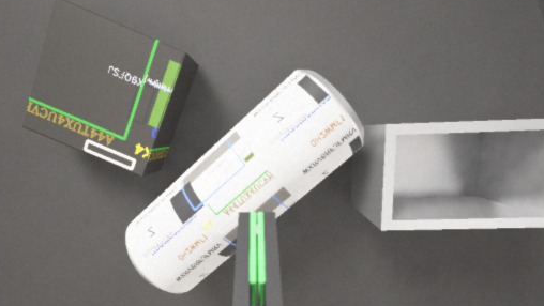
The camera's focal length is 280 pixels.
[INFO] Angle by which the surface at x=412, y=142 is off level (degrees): 0
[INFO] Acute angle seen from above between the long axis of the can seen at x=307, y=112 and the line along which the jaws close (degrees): 41
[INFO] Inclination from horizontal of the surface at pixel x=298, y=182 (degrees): 36
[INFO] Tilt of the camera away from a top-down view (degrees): 5
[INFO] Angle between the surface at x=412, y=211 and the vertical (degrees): 0
